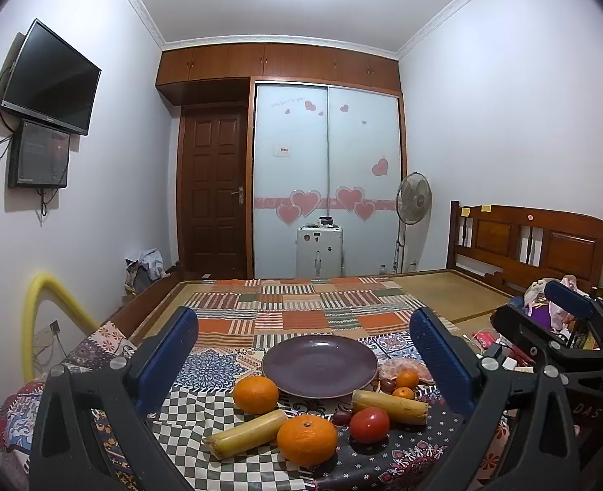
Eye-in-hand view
**Question:** Is it more than 4 meters from the camera to point (280, 52)? (Y/N)
**Answer:** N.

**Question:** What depth would a depth sensor at the camera report for point (117, 65)? Tell me briefly.
**Answer:** 1.14 meters.

**Question:** How far away does point (245, 298) sit from the point where this was shot? Answer in a sentence.
**Answer:** I'd say 1.23 meters.

**Question:** Give me the direct distance from point (280, 52) to point (178, 287). Tell me briefly.
**Answer:** Approximately 2.31 meters.

